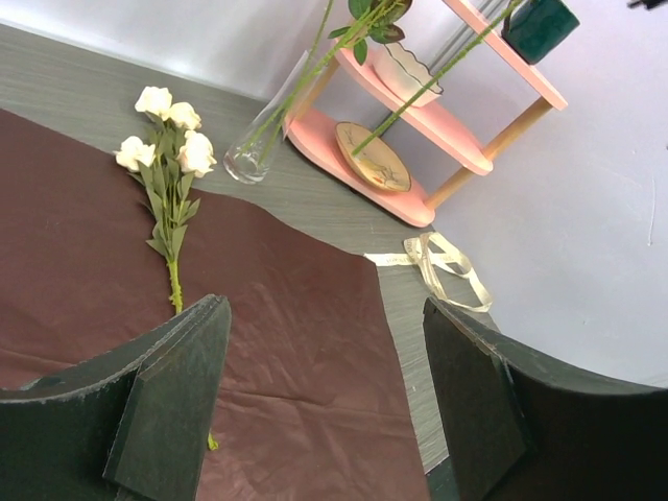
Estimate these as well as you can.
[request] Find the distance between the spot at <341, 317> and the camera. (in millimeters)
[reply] I'd say 581 mm.
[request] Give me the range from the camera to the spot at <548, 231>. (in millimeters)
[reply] Close to 825 mm.
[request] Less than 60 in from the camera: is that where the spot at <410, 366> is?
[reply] yes
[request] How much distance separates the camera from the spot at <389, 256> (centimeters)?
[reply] The depth is 76.2 cm.
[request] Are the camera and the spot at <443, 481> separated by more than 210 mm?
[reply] yes
